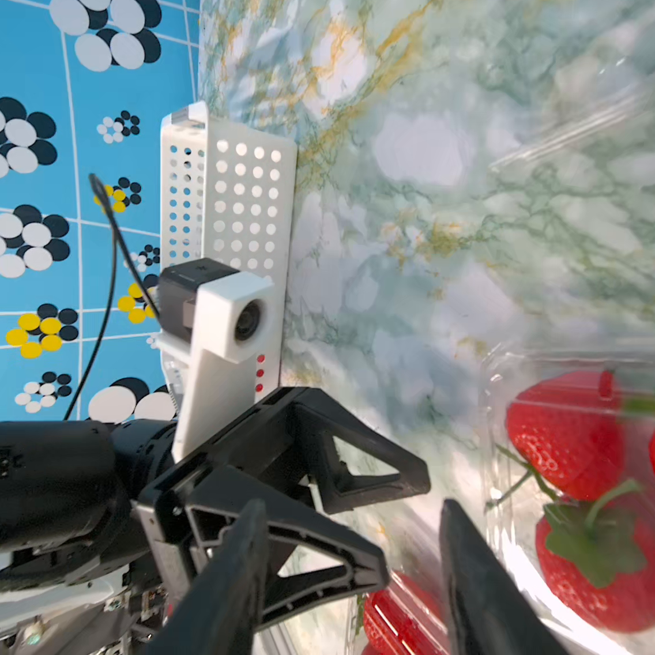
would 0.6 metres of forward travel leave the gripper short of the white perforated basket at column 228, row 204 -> No
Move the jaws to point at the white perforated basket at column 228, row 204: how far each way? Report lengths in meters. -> Left by 0.096 metres, up by 0.014 metres
